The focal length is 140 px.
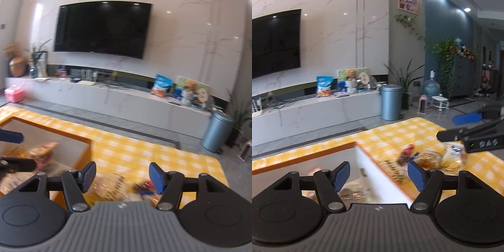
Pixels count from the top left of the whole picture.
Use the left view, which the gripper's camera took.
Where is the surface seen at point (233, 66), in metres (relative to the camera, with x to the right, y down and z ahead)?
(1.303, -0.727, 1.293)

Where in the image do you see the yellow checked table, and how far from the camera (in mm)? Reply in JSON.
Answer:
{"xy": [125, 151], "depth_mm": 490}

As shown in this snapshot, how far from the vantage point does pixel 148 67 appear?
156.4cm

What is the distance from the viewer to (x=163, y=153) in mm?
510

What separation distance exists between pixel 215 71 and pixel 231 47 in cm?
41.1

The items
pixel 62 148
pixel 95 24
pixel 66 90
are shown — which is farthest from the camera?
pixel 66 90

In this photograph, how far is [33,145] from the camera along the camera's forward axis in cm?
37.2

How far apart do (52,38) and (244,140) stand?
311.6cm

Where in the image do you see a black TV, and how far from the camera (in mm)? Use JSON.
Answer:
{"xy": [102, 27], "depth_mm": 1353}

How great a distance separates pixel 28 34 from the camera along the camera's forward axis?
1.587 m

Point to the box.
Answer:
(78, 149)

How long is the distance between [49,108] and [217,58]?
2.100 m

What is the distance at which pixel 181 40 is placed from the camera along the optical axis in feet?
4.389

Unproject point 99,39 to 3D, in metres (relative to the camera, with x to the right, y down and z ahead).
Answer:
(-0.291, -0.994, 1.427)

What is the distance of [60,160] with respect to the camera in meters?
0.367

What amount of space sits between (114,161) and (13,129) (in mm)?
353

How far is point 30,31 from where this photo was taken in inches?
61.49

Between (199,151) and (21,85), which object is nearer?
(199,151)

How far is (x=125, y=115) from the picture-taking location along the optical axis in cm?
160.3

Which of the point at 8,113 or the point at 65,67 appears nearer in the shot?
the point at 8,113
